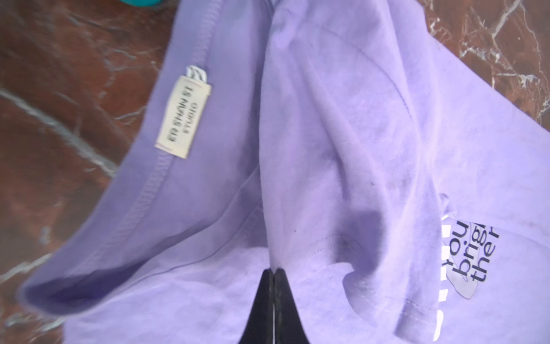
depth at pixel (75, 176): 0.098 meters
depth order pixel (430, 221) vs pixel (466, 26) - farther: pixel (466, 26)
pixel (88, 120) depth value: 0.098 meters
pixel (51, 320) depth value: 0.099 meters
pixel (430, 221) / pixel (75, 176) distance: 0.207 meters
